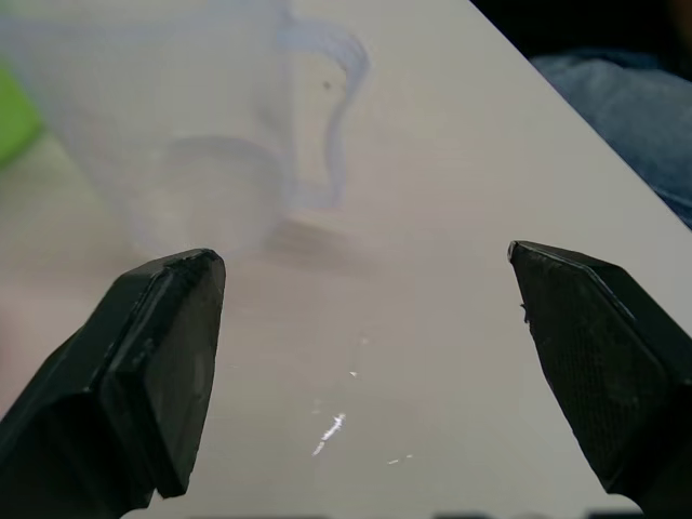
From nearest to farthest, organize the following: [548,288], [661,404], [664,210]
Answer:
[661,404], [548,288], [664,210]

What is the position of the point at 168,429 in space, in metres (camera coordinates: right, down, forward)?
(-0.027, 0.026, 0.064)

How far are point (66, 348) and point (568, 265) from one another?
8.4 cm

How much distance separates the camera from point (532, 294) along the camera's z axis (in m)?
0.09

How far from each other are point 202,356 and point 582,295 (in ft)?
0.22

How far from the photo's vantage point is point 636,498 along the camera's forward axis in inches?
2.45

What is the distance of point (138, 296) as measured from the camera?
0.219 feet

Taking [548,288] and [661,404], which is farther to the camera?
[548,288]

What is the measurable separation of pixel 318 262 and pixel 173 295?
0.380ft

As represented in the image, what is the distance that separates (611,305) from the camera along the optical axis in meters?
0.07

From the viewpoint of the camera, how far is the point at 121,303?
0.07 metres

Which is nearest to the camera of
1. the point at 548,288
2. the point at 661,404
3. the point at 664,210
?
the point at 661,404

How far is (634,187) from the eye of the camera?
0.792ft

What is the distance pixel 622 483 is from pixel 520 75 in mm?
306

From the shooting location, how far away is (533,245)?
9.4 cm

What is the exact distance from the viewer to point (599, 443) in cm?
6.8

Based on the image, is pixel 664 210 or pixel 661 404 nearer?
pixel 661 404

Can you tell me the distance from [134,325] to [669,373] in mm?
75

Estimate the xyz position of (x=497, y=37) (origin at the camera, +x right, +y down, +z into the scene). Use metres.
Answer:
(0.117, -0.170, 0.326)

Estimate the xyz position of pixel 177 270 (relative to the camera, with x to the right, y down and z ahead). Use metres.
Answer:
(-0.031, 0.003, 0.076)

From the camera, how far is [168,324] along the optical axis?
65 millimetres

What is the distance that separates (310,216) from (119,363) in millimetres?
144

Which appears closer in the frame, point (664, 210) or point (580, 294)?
point (580, 294)
